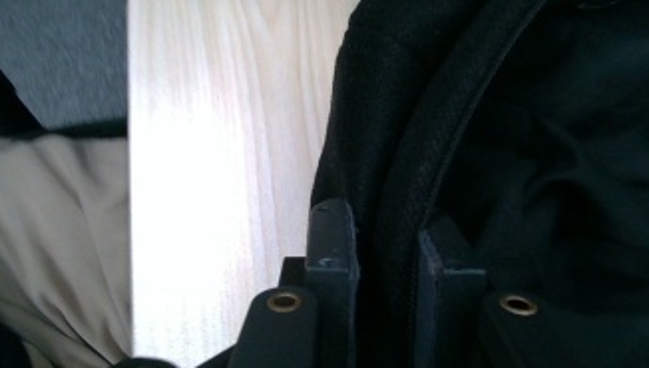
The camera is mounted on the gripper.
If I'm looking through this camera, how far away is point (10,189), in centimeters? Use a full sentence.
From the lens, point (10,189) is about 27.9 cm away.
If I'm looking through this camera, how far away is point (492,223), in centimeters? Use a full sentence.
From the lens, point (492,223) is about 16.2 cm away.
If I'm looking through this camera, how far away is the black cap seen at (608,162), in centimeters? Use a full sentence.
From the lens, the black cap seen at (608,162) is about 17.3 cm away.
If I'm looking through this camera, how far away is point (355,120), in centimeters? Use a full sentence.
From the lens, point (355,120) is about 9.0 cm away.
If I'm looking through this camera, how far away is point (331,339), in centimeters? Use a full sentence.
From the lens, point (331,339) is about 7.5 cm away.
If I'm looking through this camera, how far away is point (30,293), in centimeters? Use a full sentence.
From the lens, point (30,293) is about 26.3 cm away.
